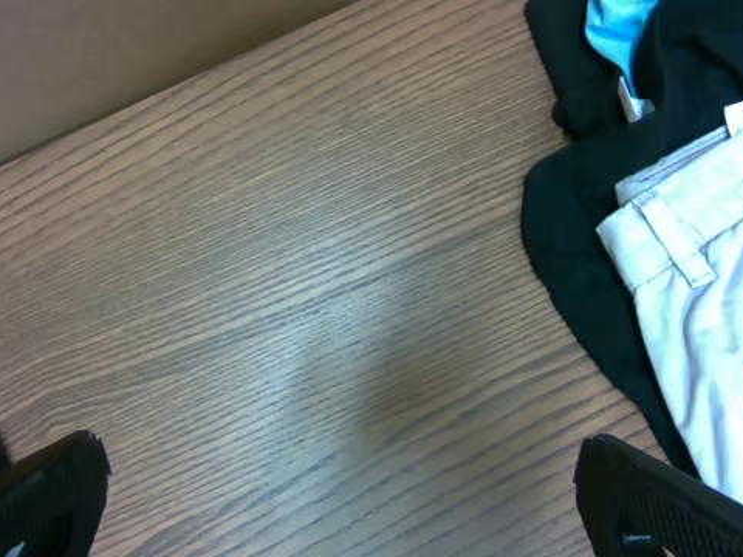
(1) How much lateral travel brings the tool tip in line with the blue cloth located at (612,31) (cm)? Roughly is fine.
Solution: 15 right
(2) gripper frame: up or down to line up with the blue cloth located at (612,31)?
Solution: up
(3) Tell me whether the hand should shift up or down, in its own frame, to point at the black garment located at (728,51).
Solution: up
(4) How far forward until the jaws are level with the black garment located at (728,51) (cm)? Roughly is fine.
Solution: 22
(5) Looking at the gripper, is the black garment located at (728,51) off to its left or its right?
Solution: right
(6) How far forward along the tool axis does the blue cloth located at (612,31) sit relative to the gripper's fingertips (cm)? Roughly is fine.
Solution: 25
